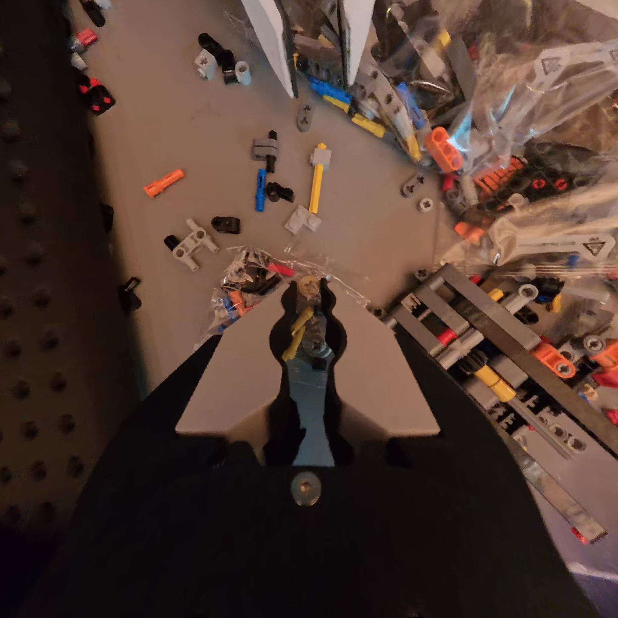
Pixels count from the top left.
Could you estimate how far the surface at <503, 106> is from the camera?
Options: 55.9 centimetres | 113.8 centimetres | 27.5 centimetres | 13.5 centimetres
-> 13.5 centimetres
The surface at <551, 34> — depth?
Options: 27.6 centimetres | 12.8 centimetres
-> 12.8 centimetres
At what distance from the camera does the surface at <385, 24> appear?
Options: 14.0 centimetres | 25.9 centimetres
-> 14.0 centimetres
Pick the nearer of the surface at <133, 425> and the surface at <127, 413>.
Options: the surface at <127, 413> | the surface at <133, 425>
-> the surface at <133, 425>
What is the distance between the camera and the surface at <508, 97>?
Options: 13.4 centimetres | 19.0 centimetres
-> 13.4 centimetres
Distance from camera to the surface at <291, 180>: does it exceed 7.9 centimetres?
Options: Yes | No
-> Yes
